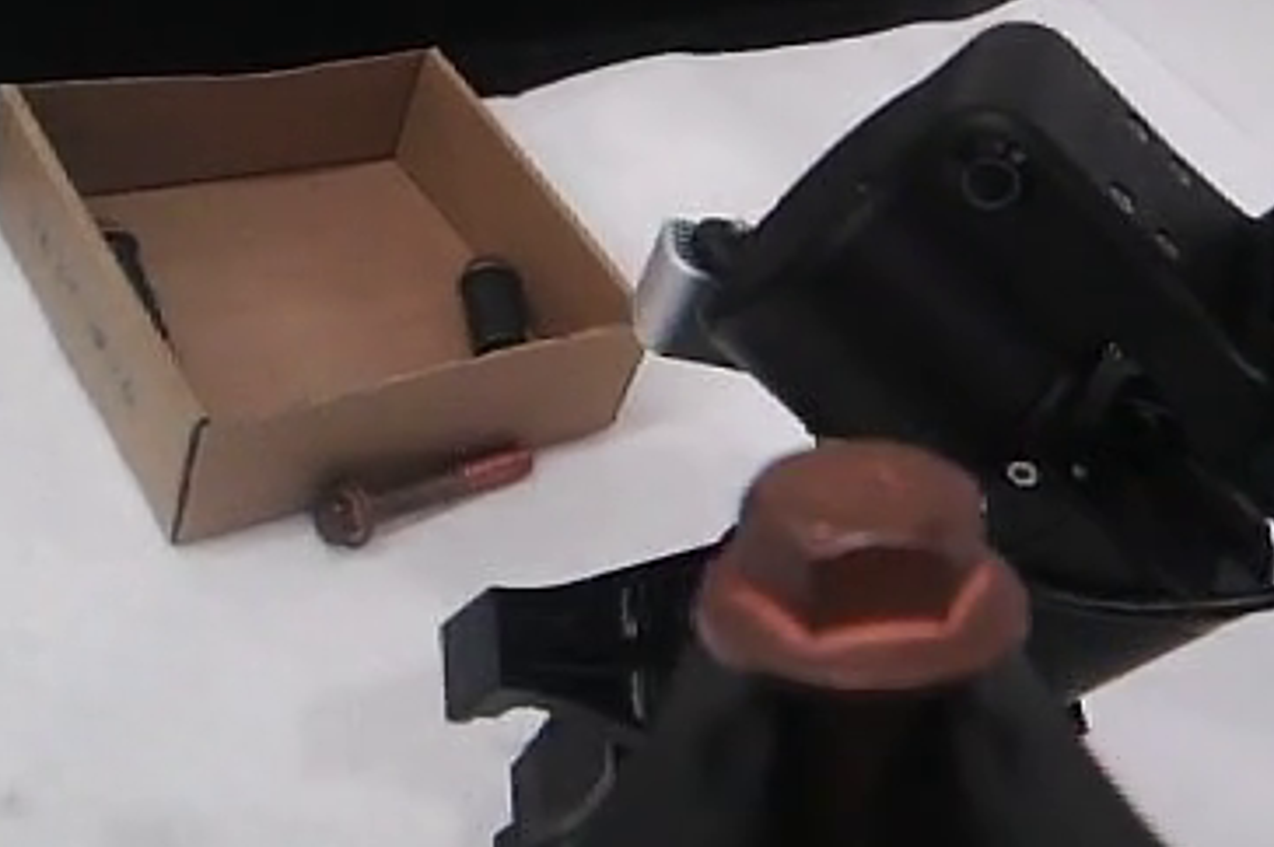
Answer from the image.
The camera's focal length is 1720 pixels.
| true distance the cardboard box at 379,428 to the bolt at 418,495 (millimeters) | 29 |
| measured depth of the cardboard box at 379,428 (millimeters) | 499 |
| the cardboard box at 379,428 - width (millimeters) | 165 |
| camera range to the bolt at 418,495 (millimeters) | 517 |
